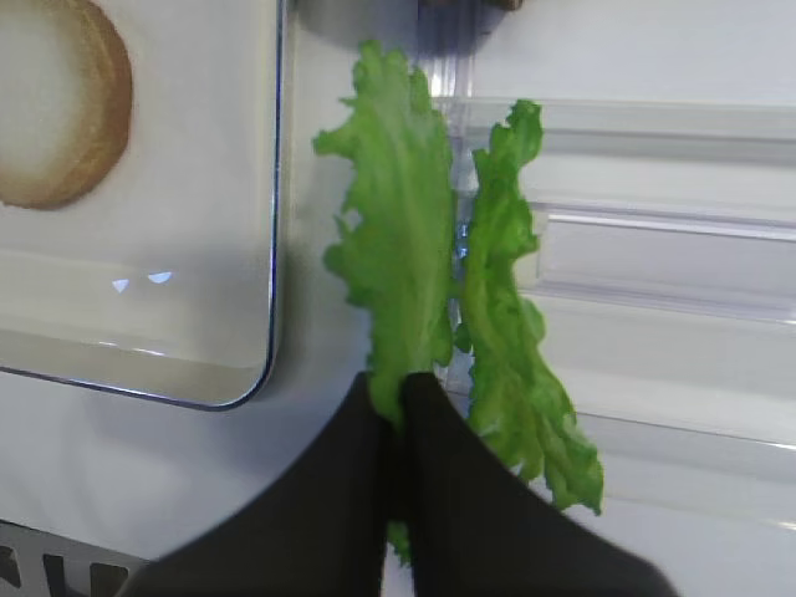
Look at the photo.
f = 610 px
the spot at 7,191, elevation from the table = 2.1cm
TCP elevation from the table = 11.8cm
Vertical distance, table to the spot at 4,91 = 2.0cm
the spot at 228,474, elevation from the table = 0.0cm
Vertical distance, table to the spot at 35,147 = 2.1cm
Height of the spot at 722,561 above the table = 0.0cm
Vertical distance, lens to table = 23.0cm
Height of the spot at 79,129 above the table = 2.1cm
